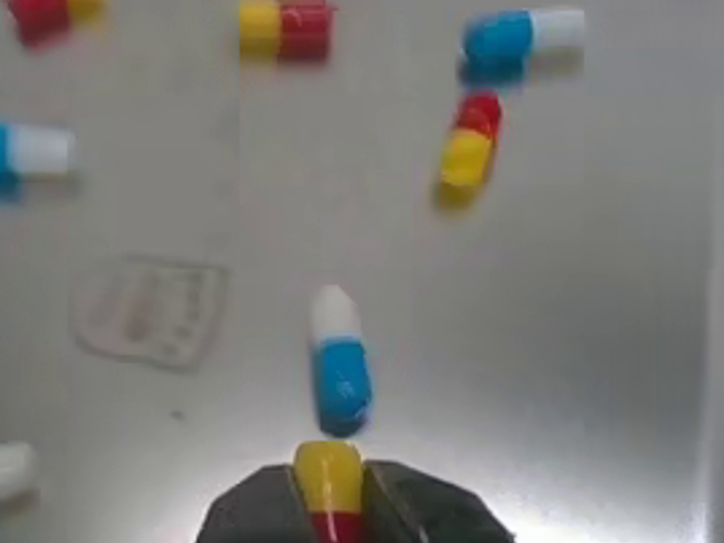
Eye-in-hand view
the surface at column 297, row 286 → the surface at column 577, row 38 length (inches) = 2.8
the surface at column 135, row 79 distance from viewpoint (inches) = 7.4
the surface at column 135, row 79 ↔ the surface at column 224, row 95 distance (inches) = 0.6
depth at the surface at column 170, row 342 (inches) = 6.1
